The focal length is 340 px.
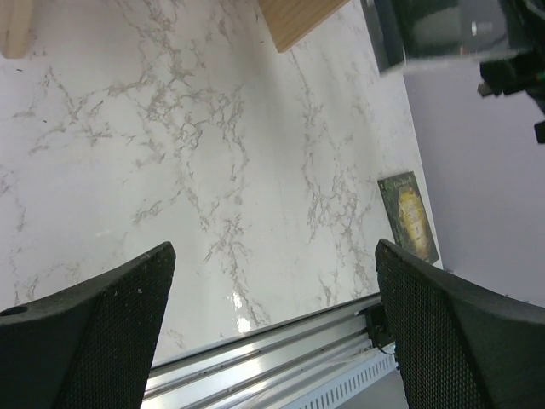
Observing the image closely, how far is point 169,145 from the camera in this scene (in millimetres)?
395

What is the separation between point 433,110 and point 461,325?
3.026 feet

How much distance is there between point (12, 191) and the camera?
11.31 inches

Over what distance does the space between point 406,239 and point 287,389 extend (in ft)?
1.334

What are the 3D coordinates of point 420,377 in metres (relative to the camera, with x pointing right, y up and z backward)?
(0.045, -0.053, -0.103)

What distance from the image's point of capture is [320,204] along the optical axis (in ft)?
1.831

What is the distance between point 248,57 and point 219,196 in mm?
235

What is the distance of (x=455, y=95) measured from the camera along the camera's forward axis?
0.838 metres

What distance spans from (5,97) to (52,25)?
96mm

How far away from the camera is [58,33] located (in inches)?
13.30

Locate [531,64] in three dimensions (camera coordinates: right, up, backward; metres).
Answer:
(0.184, 0.102, -0.239)

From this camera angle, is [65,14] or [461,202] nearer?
[65,14]

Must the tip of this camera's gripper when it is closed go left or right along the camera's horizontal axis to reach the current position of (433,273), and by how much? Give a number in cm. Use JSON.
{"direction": "right", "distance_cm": 5.1}

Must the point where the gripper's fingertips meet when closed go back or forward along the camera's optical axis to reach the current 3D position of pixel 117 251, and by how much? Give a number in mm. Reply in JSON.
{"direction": "forward", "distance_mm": 185}

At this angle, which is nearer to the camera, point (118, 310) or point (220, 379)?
point (118, 310)

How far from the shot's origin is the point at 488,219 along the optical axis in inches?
31.06

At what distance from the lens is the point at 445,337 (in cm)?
8.7

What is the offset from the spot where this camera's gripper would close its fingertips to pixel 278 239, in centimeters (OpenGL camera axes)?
(0.4, -3.0, -33.1)

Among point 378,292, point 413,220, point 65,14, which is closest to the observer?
point 65,14

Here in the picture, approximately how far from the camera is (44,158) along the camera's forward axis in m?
0.308

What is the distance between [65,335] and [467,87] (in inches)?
37.87

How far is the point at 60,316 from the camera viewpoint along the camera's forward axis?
0.237ft

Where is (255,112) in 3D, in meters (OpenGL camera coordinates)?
(-0.033, 0.140, -0.500)

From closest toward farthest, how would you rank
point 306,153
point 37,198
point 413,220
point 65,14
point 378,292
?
point 37,198, point 65,14, point 306,153, point 378,292, point 413,220

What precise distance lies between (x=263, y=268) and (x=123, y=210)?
194 millimetres

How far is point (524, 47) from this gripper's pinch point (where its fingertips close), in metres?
0.213

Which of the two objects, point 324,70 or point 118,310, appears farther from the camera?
point 324,70
